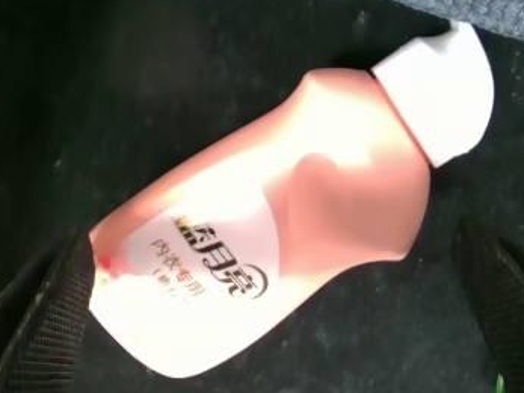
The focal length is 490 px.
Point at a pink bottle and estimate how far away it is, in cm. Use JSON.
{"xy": [292, 204], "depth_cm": 11.2}
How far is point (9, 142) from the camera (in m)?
0.147
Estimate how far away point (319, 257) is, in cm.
11.8
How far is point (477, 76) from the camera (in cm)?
10.4
